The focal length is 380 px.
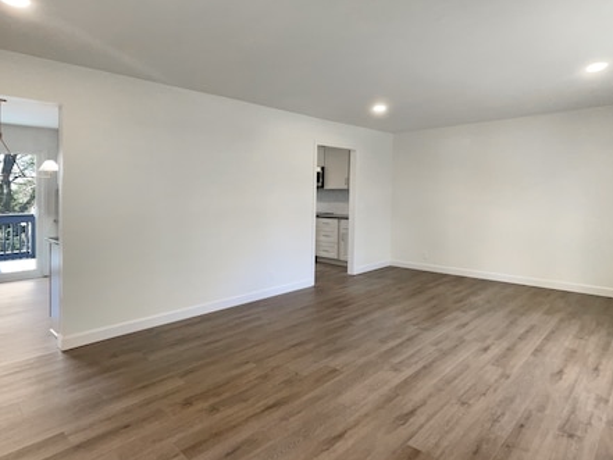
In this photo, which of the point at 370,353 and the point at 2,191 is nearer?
the point at 370,353

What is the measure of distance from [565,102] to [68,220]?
5748 millimetres

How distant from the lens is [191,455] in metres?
2.02

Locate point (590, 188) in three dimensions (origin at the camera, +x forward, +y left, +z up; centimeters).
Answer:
(515, -391, 57)

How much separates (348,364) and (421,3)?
2632mm

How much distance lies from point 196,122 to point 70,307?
2261 mm

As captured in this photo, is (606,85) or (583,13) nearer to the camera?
(583,13)

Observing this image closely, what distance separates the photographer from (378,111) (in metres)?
5.26

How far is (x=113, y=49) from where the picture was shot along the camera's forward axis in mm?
3001

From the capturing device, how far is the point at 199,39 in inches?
111

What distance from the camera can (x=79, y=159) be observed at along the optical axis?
3426mm

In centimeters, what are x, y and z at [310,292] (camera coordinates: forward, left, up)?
(541, -6, -90)

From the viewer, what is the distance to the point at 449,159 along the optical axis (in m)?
6.53

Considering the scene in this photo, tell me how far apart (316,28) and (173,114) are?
2.08 meters

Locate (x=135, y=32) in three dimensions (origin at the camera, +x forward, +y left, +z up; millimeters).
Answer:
(2706, 1219, 1409)

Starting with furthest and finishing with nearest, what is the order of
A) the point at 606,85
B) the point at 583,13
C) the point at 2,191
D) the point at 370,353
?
the point at 2,191 > the point at 606,85 > the point at 370,353 > the point at 583,13

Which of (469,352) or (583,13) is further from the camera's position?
(469,352)

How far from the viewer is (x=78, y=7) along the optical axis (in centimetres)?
235

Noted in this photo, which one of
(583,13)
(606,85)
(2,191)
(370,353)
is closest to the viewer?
(583,13)

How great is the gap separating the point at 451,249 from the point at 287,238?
3.06 metres

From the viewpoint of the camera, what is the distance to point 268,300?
16.4 feet

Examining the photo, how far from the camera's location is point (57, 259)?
357 centimetres

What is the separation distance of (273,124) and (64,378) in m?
3.63
